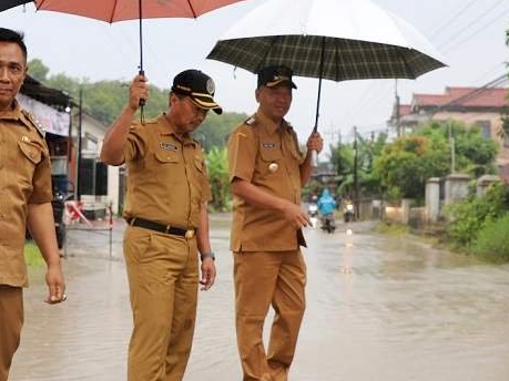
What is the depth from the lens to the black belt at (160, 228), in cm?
380.3
